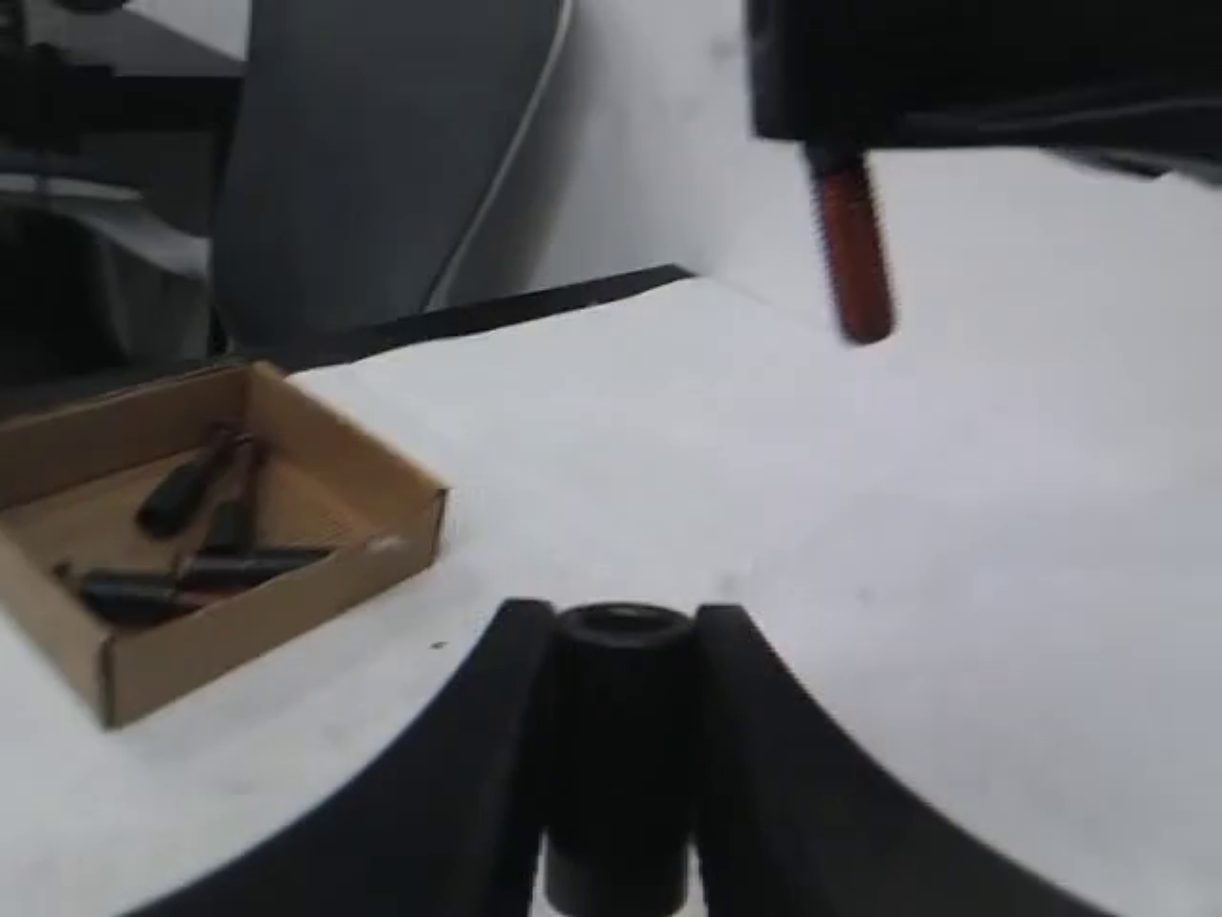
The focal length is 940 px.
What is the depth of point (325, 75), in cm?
101.4
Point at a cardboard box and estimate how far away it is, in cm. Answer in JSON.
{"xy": [83, 463], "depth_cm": 44.3}
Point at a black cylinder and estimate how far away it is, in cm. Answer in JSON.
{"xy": [625, 658], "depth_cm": 10.1}
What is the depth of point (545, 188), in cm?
99.6
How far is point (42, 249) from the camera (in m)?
1.94
